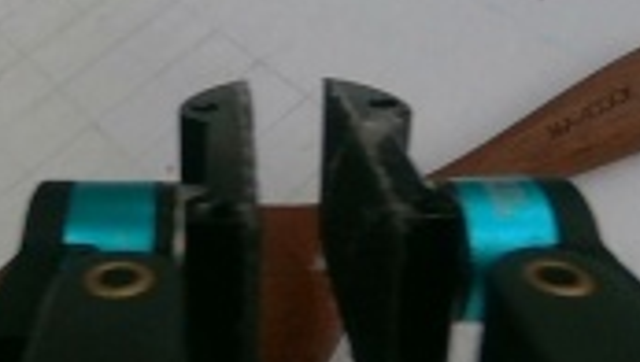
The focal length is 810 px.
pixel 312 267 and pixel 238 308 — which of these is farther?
pixel 312 267

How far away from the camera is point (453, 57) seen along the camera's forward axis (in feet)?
0.759

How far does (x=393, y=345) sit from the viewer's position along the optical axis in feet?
0.267

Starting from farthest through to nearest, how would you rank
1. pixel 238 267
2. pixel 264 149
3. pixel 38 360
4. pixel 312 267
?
1. pixel 264 149
2. pixel 312 267
3. pixel 238 267
4. pixel 38 360

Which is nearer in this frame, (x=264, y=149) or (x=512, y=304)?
(x=512, y=304)

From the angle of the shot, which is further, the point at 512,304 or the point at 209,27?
the point at 209,27

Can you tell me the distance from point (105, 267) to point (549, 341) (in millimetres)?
36

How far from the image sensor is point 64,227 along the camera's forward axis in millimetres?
78

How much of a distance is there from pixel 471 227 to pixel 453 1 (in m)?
0.176

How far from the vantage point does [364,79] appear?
0.229 meters

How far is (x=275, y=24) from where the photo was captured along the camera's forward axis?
0.242 meters

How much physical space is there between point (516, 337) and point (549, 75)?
17.1 centimetres

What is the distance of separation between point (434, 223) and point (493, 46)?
0.542ft

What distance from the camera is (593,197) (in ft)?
0.675

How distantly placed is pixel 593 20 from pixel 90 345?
207 mm

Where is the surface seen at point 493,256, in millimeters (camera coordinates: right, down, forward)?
(16, 7, 78)

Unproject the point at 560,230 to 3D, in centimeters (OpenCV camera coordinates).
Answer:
(2.2, 0.4, 8.0)

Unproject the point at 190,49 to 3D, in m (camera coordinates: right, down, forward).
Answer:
(-0.039, -0.040, 0.239)

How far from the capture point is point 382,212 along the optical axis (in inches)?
3.21

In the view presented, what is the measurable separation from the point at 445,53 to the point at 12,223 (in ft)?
0.423

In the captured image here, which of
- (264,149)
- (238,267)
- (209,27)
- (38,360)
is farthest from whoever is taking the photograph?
(209,27)

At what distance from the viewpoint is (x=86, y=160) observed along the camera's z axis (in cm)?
21.9

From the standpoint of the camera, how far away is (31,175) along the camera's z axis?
0.713ft
